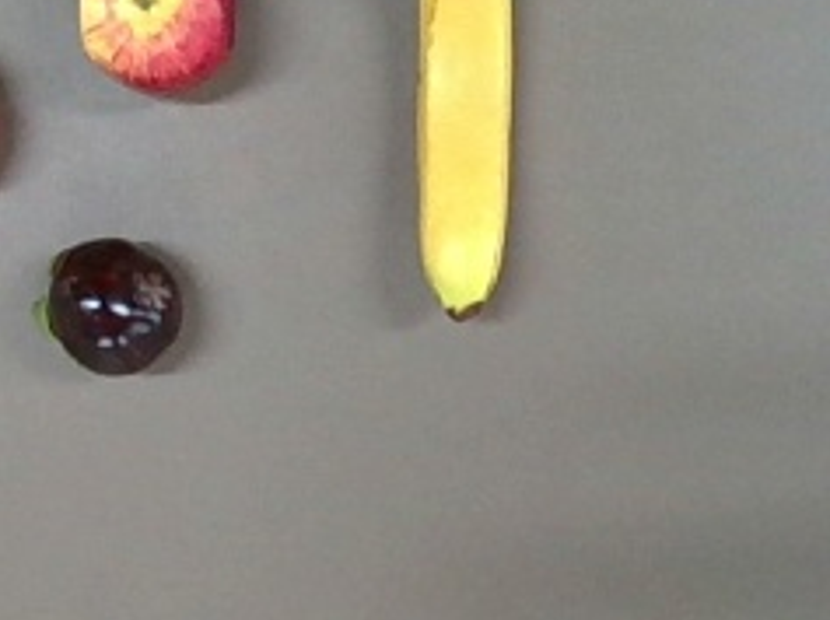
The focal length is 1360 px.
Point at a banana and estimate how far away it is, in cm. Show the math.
Position in the image: (460, 82)
Opposite edges: (418, 78), (513, 78)
Apparent span = 513 - 418 = 95 px
Real span ≈ 4.0 cm
Distance from the camera = focal length × real span / apparent span = 1360 × 4.0 / 95 = 57.3 cm
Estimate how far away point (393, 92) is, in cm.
61.8
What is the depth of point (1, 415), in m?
0.650
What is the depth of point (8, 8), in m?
0.623
